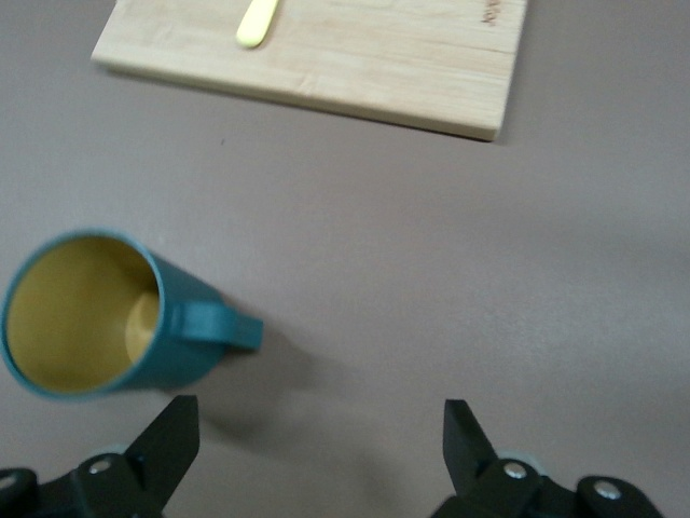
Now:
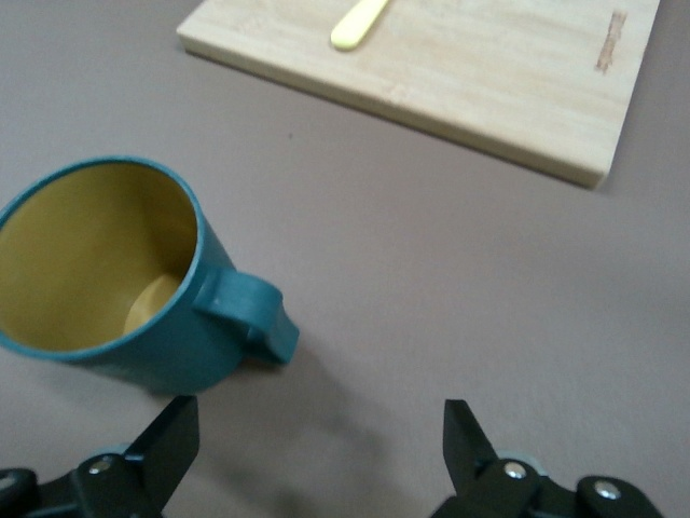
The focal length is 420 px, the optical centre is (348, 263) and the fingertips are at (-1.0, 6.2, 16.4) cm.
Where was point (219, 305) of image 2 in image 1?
[189, 332]
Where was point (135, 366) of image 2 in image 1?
[140, 385]
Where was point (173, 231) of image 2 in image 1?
[139, 267]
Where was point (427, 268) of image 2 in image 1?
[363, 243]
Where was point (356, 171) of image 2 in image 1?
[286, 164]
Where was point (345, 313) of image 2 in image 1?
[298, 294]
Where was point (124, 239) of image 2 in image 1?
[103, 280]
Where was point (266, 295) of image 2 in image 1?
[224, 315]
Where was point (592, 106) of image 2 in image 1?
[482, 62]
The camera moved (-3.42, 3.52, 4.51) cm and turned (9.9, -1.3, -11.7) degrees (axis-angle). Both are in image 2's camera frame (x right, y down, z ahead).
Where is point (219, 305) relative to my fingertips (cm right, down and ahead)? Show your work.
Match in image 1: (189, 332)
Lens distortion: small
With the camera's turn undone = (189, 332) rotated by (-9.9, 1.3, 11.7) degrees = (176, 373)
Parallax in y = 373 - 305 = 68 px
Pixels from centre = 373 - 263 = 110 px
Depth = (focal length · move down - pixels from centre · move ahead) / parallax = (420 · 3.52 - 110 · 4.51) / 68 = (1478.4 - 496.1) / 68 = 982.3 / 68 = 14.4 cm
Right of the camera = (x - centre x) · depth / focal length = (219 - 348) · 14.4 / 420 = -4.4 cm
Down from the camera = (y - centre y) · depth / focal length = (305 - 263) · 14.4 / 420 = 1.4 cm
Offset = (right, down, depth) - fingertips = (-4.4, 1.4, 14.4) - (-1.0, 6.2, 16.4) = (-3.4, -4.8, -2.0) cm
Between the fingers? no
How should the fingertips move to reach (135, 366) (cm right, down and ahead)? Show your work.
Match in image 1: (140, 385)
Lens distortion: small
With the camera's turn undone = (140, 385) rotated by (-9.9, 1.3, 11.7) degrees = (111, 419)
Parallax in y = 419 - 366 = 53 px
Pixels from centre = 419 - 263 = 156 px
Depth = (focal length · move down - pixels from centre · move ahead) / parallax = (420 · 3.52 - 156 · 4.51) / 53 = (1478.4 - 703.56) / 53 = 774.84 / 53 = 14.6 cm
Right of the camera = (x - centre x) · depth / focal length = (135 - 348) · 14.6 / 420 = -7.4 cm
Down from the camera = (y - centre y) · depth / focal length = (366 - 263) · 14.6 / 420 = 3.6 cm
Offset = (right, down, depth) - fingertips = (-7.4, 3.6, 14.6) - (-1.0, 6.2, 16.4) = (-6.4, -2.6, -1.8) cm
Between the fingers? no
